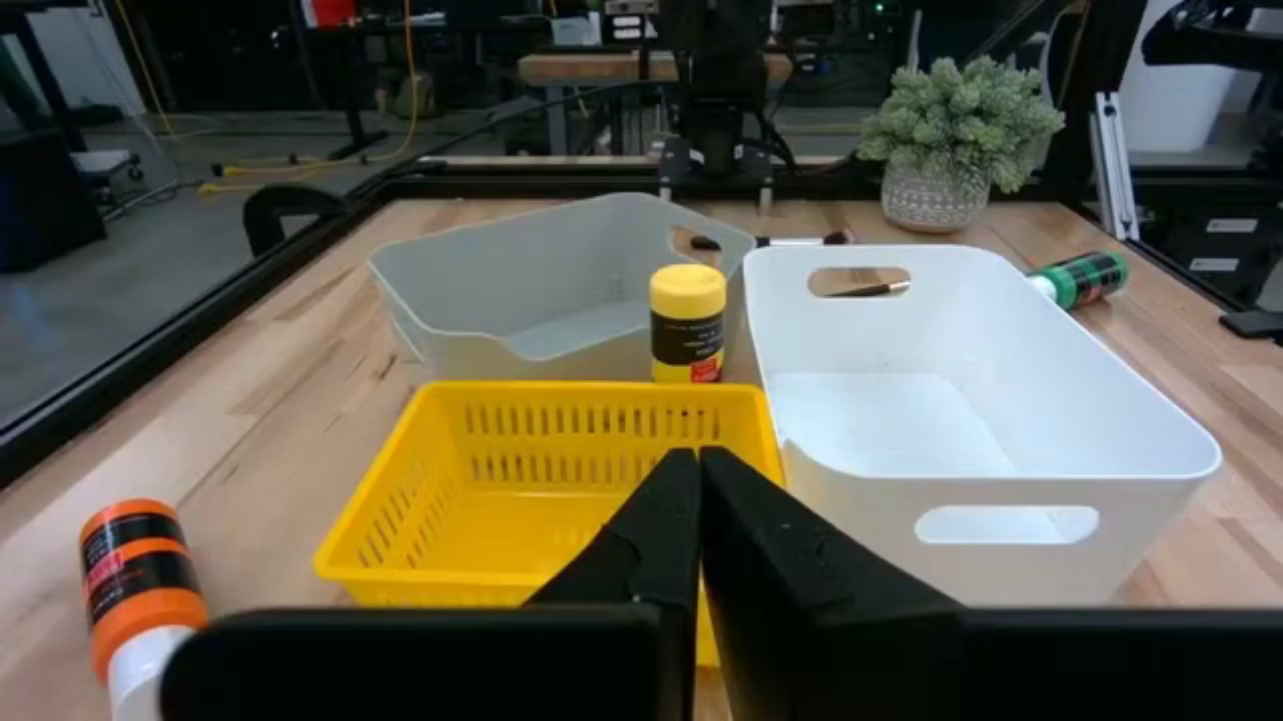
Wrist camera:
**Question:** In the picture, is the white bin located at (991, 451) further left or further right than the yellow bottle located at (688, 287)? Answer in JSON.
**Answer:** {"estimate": "right"}

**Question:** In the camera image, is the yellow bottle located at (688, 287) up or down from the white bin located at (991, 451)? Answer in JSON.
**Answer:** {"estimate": "up"}

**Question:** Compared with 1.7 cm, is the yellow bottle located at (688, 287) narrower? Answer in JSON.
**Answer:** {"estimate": false}

